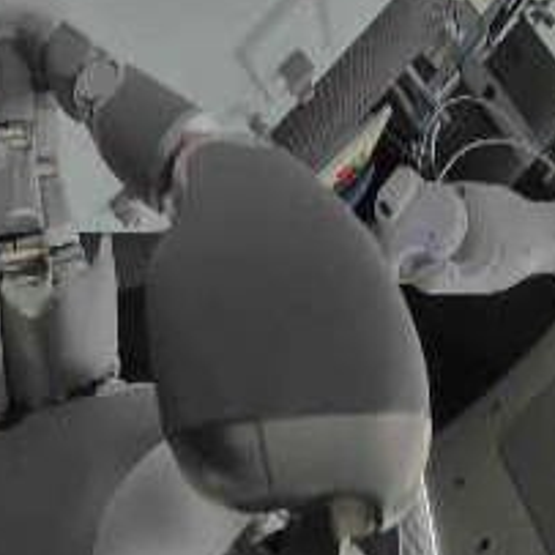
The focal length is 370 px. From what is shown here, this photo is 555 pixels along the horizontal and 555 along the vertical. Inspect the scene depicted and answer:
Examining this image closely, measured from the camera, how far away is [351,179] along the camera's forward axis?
5.830 feet

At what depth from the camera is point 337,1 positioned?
25.3 cm

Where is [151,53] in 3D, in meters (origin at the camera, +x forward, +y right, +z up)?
(0.147, -0.054, 0.082)

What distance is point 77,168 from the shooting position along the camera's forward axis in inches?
7.00

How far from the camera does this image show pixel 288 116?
392 millimetres

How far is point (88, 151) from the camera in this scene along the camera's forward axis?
0.17 metres

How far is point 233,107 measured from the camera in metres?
0.26

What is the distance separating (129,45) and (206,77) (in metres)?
0.08

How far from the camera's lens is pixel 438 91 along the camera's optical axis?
45.96 inches

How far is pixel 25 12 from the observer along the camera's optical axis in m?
0.08

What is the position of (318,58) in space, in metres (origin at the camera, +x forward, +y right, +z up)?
(0.314, 0.045, 0.153)

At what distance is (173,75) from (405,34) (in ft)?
1.49

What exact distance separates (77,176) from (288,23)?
0.16 m

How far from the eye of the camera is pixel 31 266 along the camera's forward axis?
83 mm

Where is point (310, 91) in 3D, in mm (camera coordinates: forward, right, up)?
(292, 32, 119)
